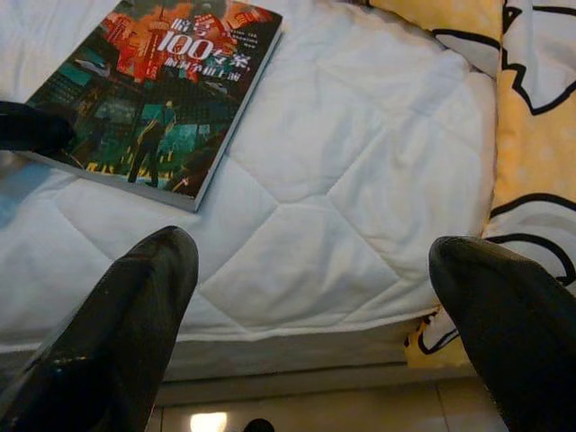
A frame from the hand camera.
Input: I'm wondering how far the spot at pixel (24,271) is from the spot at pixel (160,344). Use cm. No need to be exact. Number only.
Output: 23
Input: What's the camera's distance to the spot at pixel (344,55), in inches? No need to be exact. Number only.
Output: 12
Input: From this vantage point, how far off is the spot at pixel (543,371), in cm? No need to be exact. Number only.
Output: 6
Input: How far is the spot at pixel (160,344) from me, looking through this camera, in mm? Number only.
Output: 76
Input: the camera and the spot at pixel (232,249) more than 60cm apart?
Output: No.
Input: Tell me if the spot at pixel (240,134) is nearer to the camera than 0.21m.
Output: No.
